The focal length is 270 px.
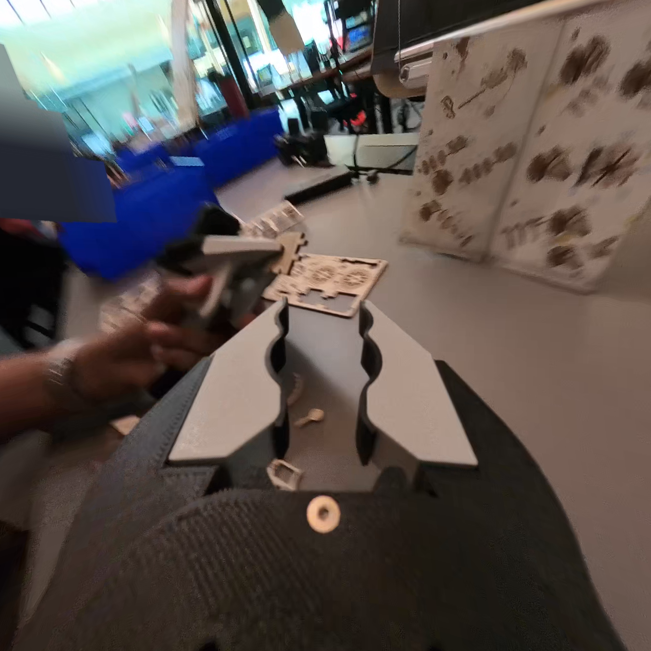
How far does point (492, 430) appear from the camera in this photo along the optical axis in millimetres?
69

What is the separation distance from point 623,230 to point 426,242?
14.3 centimetres

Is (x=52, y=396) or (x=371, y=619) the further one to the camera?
(x=52, y=396)

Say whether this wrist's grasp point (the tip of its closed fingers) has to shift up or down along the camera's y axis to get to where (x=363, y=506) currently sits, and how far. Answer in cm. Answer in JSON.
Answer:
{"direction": "down", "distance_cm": 4.8}

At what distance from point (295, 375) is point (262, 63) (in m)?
5.548

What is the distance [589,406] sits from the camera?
6.34 inches

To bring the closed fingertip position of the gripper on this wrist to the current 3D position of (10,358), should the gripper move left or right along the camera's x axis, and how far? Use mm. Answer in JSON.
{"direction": "left", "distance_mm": 300}

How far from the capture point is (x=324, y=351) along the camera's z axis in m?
0.249

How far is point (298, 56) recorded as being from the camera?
2368 mm

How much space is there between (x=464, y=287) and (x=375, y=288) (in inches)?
3.27

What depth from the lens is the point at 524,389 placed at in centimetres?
17.7

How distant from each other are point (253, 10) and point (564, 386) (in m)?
6.079

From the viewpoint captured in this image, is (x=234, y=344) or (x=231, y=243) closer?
(x=234, y=344)

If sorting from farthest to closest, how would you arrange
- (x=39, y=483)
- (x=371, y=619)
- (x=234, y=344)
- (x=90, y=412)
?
(x=90, y=412) → (x=39, y=483) → (x=234, y=344) → (x=371, y=619)

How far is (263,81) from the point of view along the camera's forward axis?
4070 mm

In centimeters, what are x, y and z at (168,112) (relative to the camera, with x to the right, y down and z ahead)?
(-260.1, -352.9, 453.1)

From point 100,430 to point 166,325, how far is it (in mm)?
150

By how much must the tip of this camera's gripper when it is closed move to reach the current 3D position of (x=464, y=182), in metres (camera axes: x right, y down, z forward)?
(0.127, -0.116, 0.097)

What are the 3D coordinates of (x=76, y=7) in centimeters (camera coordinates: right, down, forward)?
(-348.2, -445.5, 382.3)

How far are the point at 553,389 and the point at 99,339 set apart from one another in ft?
1.121

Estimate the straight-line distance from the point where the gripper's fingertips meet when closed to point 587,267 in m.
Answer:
0.207

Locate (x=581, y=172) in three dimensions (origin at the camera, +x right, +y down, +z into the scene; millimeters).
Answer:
(184, -110, 196)

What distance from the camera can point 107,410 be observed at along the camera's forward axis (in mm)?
282

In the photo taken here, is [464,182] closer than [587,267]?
No

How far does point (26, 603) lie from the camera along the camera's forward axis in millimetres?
177

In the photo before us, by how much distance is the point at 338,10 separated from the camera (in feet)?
5.188

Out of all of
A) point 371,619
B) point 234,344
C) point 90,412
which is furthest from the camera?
point 90,412
